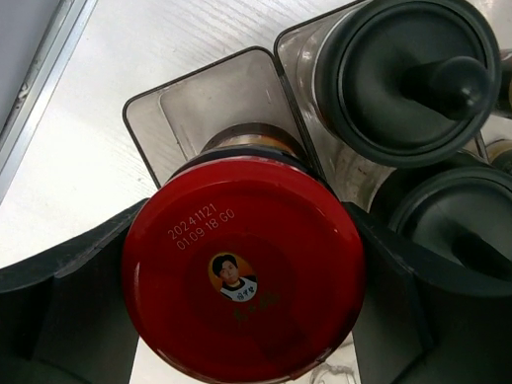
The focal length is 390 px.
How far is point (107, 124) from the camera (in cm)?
24.7
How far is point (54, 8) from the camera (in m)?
0.254
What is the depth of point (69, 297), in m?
0.081
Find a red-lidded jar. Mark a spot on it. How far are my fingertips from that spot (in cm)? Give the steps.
Where the fingertips would meet: at (249, 208), depth: about 14.9 cm
Red-lidded jar: at (244, 261), depth: about 9.8 cm
Forward = object depth - fingertip depth = 9.8 - 14.9 = -5.1 cm
Right of the fingertips: about 0.1 cm
Down from the fingertips: about 0.8 cm
Total distance = sqrt(forward^2 + right^2 + down^2) = sqrt((-5.1)^2 + 0.1^2 + 0.8^2) = 5.2 cm
